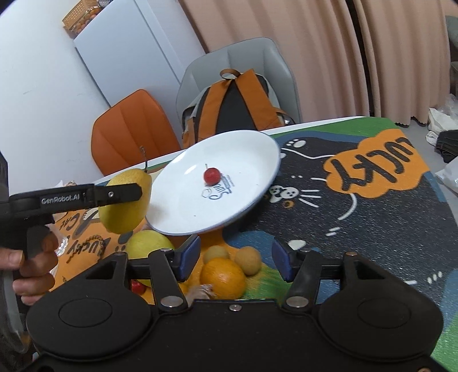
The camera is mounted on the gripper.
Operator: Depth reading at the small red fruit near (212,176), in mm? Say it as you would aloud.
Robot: Three hundred fourteen millimetres
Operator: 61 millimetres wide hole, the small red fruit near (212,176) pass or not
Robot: Yes
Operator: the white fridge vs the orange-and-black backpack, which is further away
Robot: The white fridge
